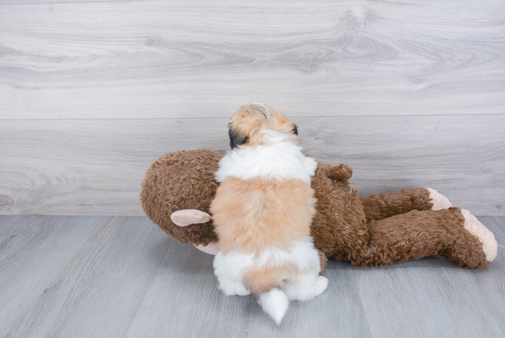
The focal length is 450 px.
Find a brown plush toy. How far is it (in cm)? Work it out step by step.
Location: (331, 221)
Edge pixels: (142, 188), (495, 242)
Span in the image = √((495 - 142)² + (242 - 188)²) = 357 px
Actual span ≈ 50.8 cm
Distance from the camera = focal length · actual span / span in the image = 450 · 50.8 / 357 = 64.0 cm
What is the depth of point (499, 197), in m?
0.767
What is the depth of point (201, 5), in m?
0.702
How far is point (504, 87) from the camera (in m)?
0.708
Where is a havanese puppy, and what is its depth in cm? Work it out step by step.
Location: (266, 213)
Edge pixels: (256, 103), (278, 323)
Span in the image = √((278 - 256)² + (323 - 103)²) = 221 px
Actual span ≈ 28.2 cm
Distance from the camera = focal length · actual span / span in the image = 450 · 28.2 / 221 = 57.4 cm
